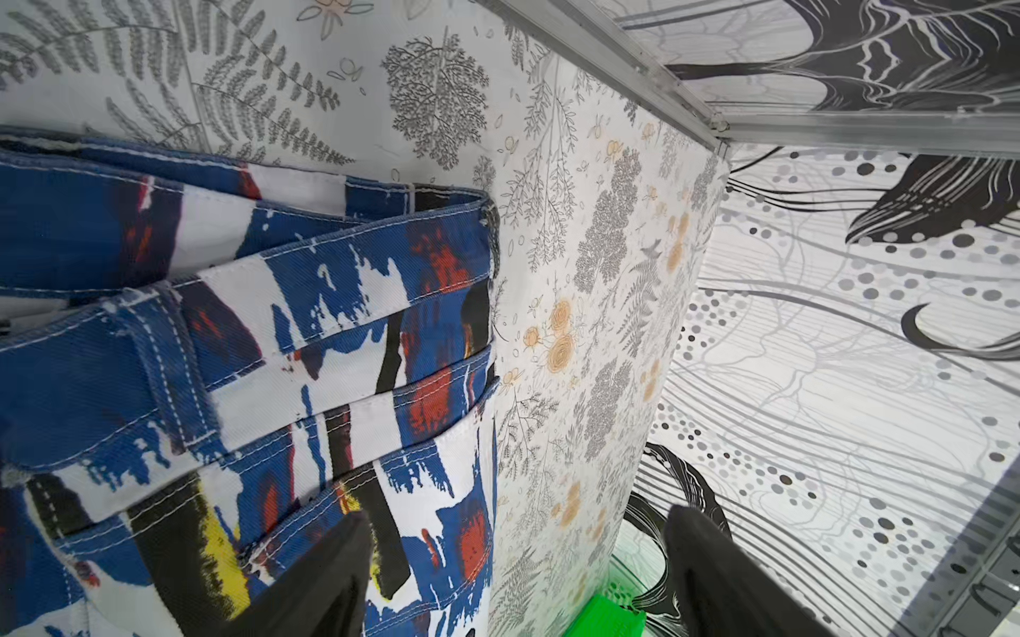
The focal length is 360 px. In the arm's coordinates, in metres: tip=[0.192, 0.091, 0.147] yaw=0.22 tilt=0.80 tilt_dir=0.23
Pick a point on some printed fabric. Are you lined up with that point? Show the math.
Printed fabric: pixel (275, 358)
Going straight down, the gripper lands at: (345, 362)
Offset right in the image ≈ -0.024 m
Offset up in the image ≈ 0.012 m
Image right, in the arm's axes = (cos(yaw), sin(yaw)) = (cos(0.22), sin(0.22)) = (0.976, 0.218)
Image up, in the arm's axes = (-sin(yaw), cos(yaw)) = (-0.218, 0.976)
Move = offset right × image right + offset up × image up = -0.024 × (0.976, 0.218) + 0.012 × (-0.218, 0.976) = (-0.026, 0.006) m
Goal = tip + move = (0.192, 0.091) + (-0.026, 0.006) = (0.166, 0.097) m
Distance to move = √((-0.026)² + 0.006²) = 0.027 m
Lined up (within 0.02 m)? 0.027 ≥ 0.02, so no
